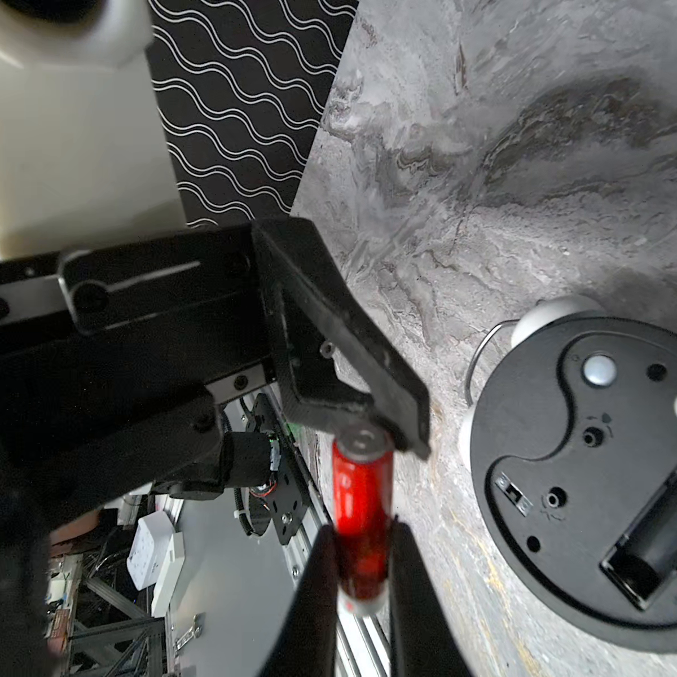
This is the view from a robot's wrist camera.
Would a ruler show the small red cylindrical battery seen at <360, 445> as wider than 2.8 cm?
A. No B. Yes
A
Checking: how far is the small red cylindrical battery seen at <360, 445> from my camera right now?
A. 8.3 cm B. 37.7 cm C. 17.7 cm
A
